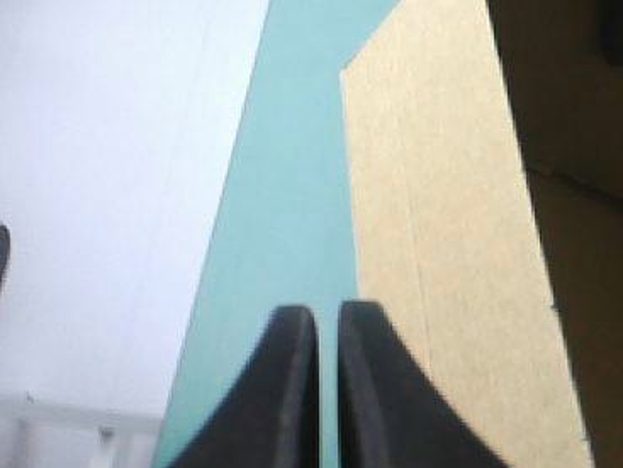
(1) How far off is the spot at pixel (107, 104) from whoever took this picture? Round it. Say it as you would aloud.
Solution: two hundred seventy-nine centimetres
(2) How far into the scene is the spot at pixel (622, 312), counting from the camera? Round it. Say it as you would aloud.
Solution: thirty-nine centimetres
(3) How much distance separates the camera from the spot at pixel (34, 300)? Round it. Say it as you would aloud.
Solution: two hundred seventy-four centimetres
(4) Tell me how far into the scene the spot at pixel (175, 246) sits, measured from the camera. Round it. Say it as you would aloud.
Solution: two hundred nineteen centimetres
